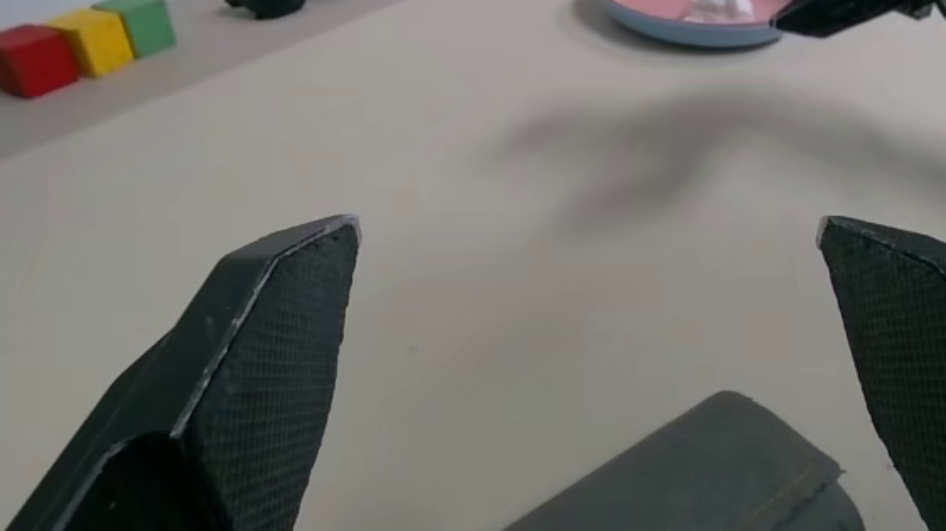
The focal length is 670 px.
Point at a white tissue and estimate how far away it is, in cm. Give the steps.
Position in the image: (720, 0)
Opposite edges: (692, 0), (749, 0)
Apparent size = 749 - 692 = 57 px
True size ≈ 4.8 cm
Depth = focal length * true size / apparent size = 670 * 4.8 / 57 = 56.4 cm
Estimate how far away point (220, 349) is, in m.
0.063
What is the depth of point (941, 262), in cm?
7.5
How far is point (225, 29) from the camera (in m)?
0.592
